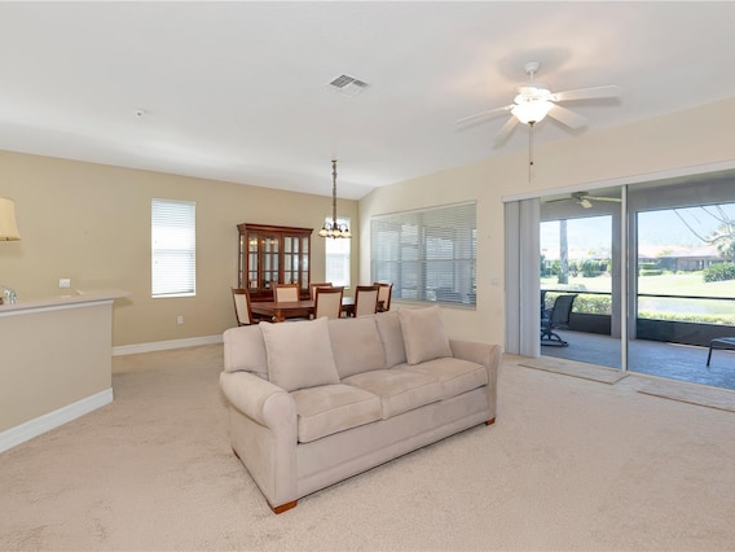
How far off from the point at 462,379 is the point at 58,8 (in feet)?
12.1

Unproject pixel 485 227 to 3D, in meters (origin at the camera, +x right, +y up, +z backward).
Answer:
(1.81, 0.74, -6.18)

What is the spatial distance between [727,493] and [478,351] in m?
1.67

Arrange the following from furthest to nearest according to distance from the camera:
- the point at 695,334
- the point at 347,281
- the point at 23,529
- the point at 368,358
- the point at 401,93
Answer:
the point at 347,281
the point at 695,334
the point at 401,93
the point at 368,358
the point at 23,529

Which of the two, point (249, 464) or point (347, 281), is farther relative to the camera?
point (347, 281)

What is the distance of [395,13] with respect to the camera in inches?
105

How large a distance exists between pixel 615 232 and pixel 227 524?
5100 millimetres

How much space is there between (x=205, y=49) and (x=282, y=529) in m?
3.27

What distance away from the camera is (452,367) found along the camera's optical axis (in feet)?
10.4

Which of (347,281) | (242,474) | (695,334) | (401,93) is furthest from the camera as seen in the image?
(347,281)

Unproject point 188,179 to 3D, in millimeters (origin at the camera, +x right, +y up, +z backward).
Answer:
(-2927, 1573, -6507)

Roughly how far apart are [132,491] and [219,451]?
0.61 meters

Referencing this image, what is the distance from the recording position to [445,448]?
286cm

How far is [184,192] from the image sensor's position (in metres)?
6.47

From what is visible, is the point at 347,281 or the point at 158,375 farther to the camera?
the point at 347,281

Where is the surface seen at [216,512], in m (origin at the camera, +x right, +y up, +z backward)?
(-0.80, -1.25, -2.12)

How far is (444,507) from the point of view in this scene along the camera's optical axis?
2.18 meters

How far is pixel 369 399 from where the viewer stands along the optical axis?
8.14ft

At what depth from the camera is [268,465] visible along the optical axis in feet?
6.99

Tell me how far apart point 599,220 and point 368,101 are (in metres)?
3.30

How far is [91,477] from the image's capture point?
2451mm

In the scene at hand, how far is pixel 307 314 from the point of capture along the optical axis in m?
5.16
